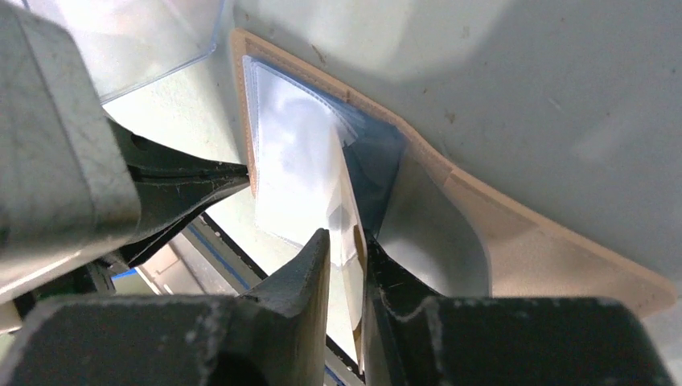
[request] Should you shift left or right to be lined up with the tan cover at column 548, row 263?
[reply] My answer: right.
